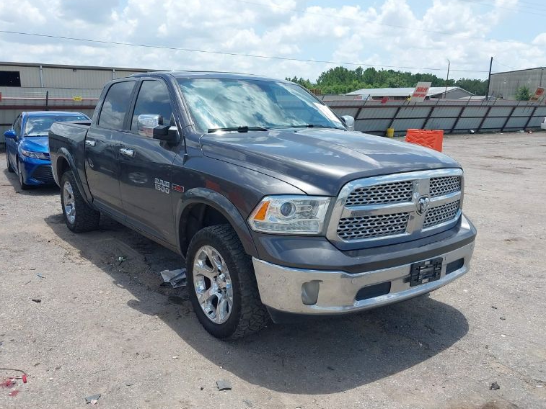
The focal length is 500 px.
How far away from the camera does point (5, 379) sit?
328cm

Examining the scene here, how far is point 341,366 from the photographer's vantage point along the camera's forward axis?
3.54m

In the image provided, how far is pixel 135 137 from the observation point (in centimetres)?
491

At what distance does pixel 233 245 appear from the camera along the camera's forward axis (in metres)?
3.51

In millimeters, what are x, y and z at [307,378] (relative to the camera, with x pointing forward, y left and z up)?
(3379, -233, -1176)

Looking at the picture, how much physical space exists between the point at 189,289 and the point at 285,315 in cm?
111

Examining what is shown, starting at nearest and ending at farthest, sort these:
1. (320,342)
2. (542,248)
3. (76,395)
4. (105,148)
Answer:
1. (76,395)
2. (320,342)
3. (105,148)
4. (542,248)

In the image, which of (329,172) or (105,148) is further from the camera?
(105,148)

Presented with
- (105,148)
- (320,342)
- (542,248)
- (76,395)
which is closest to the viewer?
(76,395)

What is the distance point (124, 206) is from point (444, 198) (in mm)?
3135

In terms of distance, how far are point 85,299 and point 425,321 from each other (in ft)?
9.99

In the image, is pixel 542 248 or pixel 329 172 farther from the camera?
pixel 542 248

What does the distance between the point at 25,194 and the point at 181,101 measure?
6672 mm

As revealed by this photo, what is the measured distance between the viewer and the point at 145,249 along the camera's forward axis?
20.0 feet

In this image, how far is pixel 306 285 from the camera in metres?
3.16

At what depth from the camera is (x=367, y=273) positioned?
10.6 feet

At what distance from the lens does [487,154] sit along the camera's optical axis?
1956cm

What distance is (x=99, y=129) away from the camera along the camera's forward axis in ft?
18.6

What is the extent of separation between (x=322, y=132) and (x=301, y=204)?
4.68 ft

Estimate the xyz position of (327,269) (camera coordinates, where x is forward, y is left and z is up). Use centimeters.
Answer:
(313, -34, -41)

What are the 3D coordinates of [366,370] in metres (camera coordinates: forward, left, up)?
(3.48, -0.65, -1.15)

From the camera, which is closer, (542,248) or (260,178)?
(260,178)

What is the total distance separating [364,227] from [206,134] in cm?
159
